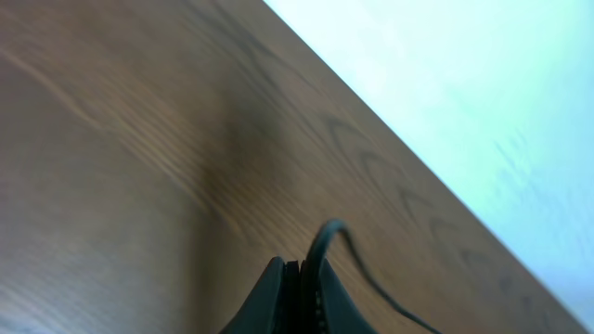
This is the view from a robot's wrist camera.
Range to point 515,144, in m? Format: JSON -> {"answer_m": 0.505}
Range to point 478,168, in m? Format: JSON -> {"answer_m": 0.577}
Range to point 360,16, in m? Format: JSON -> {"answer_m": 0.468}
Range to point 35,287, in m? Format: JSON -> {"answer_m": 0.289}
